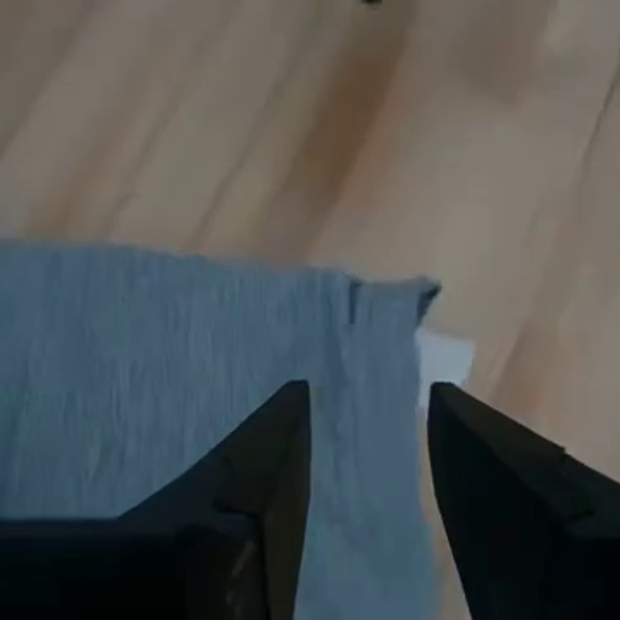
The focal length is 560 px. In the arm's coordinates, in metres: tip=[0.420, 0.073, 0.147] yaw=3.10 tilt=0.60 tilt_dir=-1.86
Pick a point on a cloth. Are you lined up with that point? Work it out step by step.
Cloth: at (92, 359)
Spot straight below the gripper: (301, 433)
Error right in the picture ≈ -0.083 m
Error up in the picture ≈ 0.026 m
Picture right, in the arm's axes = (cos(yaw), sin(yaw)) = (cos(3.10), sin(3.10)) = (-0.999, 0.042)
Picture up, in the arm's axes = (-sin(yaw), cos(yaw)) = (-0.042, -0.999)
Move = error right × picture right + error up × picture up = -0.083 × (-0.999, 0.042) + 0.026 × (-0.042, -0.999) = (0.082, -0.029) m
Goal = tip + move = (0.420, 0.073) + (0.082, -0.029) = (0.502, 0.044) m
Length of the move = √(0.082² + (-0.029)²) = 0.087 m
Lined up (within 0.02 m)? 0.087 ≥ 0.02, so no
